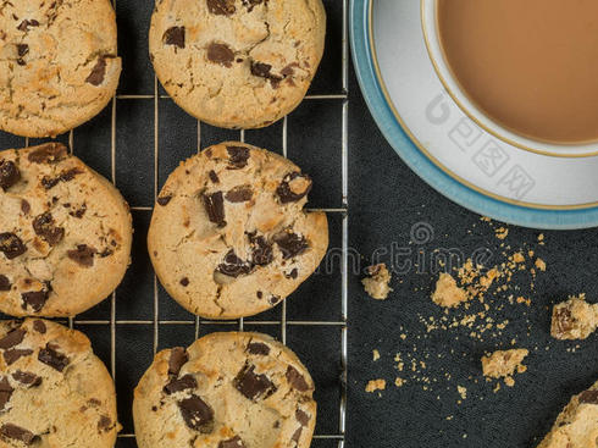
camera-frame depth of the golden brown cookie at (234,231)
0.363 meters
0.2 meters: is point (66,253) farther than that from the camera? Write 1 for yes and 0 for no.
1
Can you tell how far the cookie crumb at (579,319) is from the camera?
0.387 meters
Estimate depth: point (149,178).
0.389 meters
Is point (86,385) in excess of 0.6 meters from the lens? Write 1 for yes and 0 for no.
0
